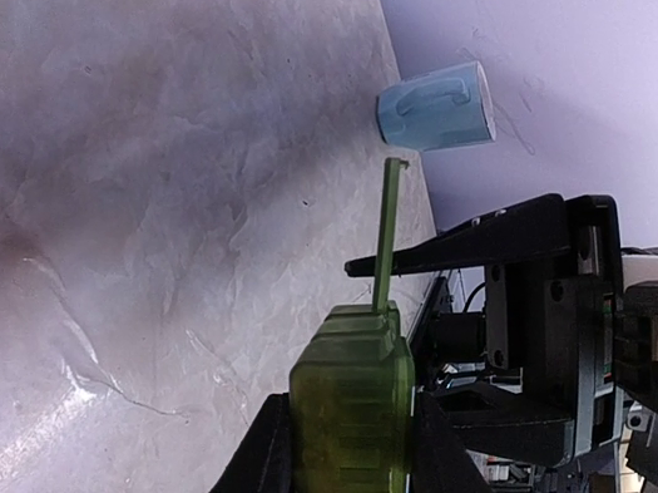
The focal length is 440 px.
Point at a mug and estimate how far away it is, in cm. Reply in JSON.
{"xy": [435, 107], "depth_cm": 40.5}
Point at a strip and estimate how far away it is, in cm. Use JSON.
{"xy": [350, 399], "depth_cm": 7.6}
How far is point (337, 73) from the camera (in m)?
0.380
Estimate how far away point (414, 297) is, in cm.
49.3
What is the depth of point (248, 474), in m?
0.062
